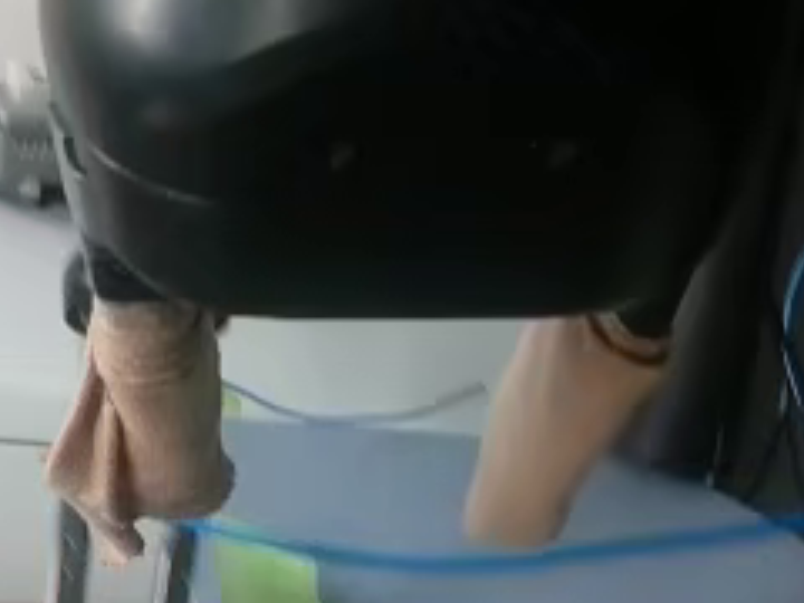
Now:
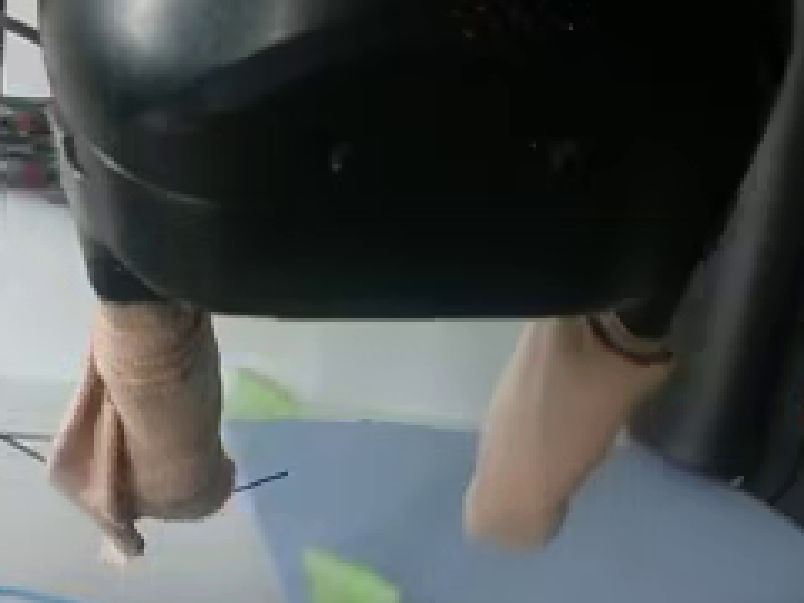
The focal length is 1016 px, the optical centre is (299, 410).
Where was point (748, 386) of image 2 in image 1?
[715, 379]
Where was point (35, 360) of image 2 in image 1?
out of view
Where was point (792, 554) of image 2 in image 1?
[768, 549]
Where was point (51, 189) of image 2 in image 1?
out of view
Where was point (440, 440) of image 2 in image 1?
[389, 442]
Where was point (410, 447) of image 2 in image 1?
[355, 447]
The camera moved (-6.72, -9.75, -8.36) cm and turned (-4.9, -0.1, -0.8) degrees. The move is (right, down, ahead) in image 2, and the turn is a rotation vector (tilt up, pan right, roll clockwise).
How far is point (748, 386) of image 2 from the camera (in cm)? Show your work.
Same point in image 1: (715, 379)
Lens distortion: small
With the camera's turn undone = (715, 379) rotated by (4.9, 0.1, 0.8) degrees = (721, 297)
Shift in y = 297 - 386 = -89 px
Pixels from centre = 297 - 410 = -113 px
Depth = (focal length * move down - pixels from centre * move ahead) / shift = (1016 * (-9.75) - (-113) * (-8.36)) / (-89) = (-9906 - 944.68) / (-89) = -10850.68 / (-89) = 121.9 cm
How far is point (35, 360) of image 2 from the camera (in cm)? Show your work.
Same point in image 1: out of view, so can't triangulate
Depth ≈ 135.2 cm
